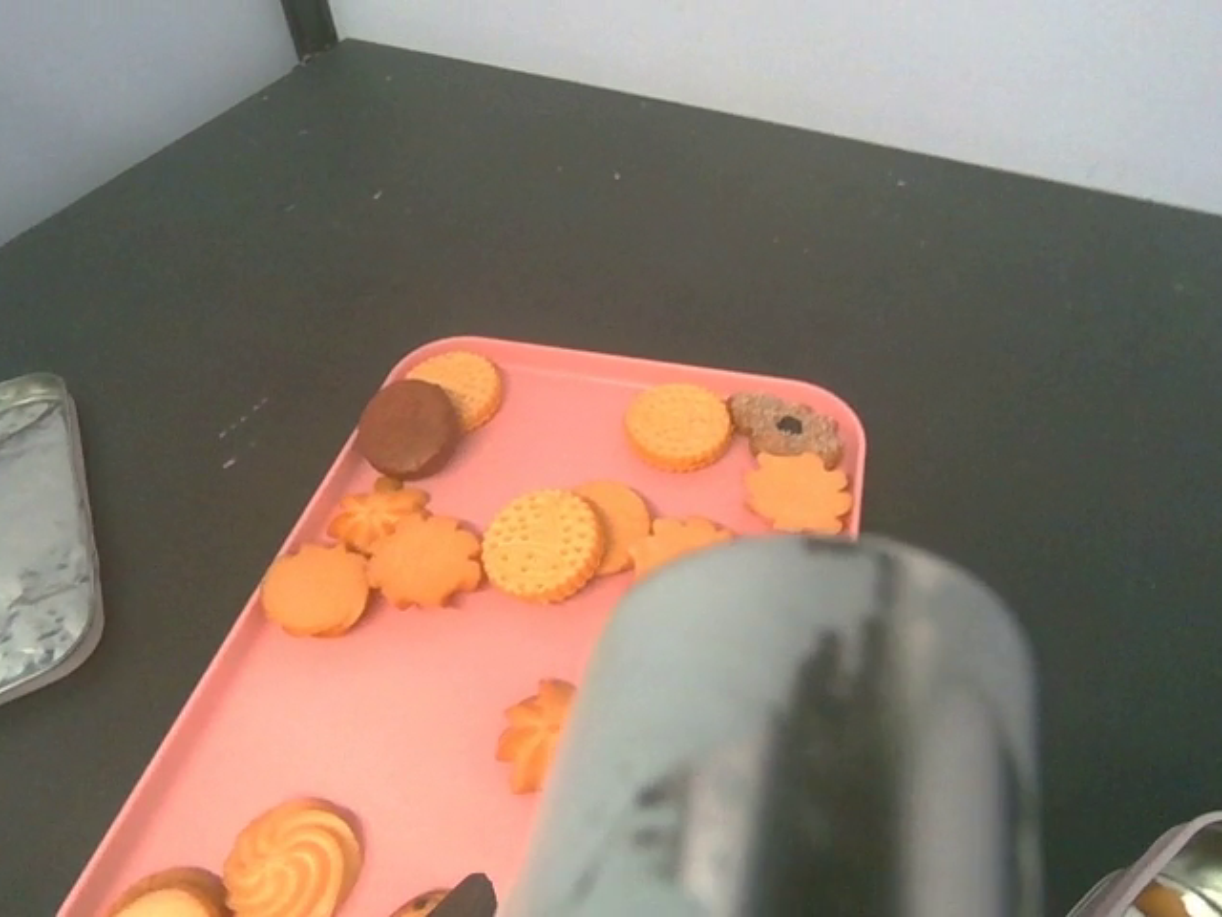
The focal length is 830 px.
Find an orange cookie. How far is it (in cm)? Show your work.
Pixel: (674, 421)
Endpoints: (627, 427), (730, 427)
Size in the image = 730 - 627 = 103 px
Actual size ~ 4.5 cm
Depth = focal length * actual size / size in the image = 830 * 4.5 / 103 = 36.3 cm
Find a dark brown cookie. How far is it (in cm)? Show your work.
Pixel: (411, 421)
Endpoints: (386, 475), (431, 385)
Size in the image = sqrt((431 - 386)**2 + (475 - 385)**2) = 101 px
Actual size ~ 4.4 cm
Depth = focal length * actual size / size in the image = 830 * 4.4 / 101 = 36.2 cm
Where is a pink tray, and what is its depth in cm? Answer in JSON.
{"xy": [354, 721], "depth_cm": 29.2}
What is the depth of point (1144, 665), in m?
0.29
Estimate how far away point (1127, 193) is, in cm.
50.7
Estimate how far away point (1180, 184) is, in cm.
48.9
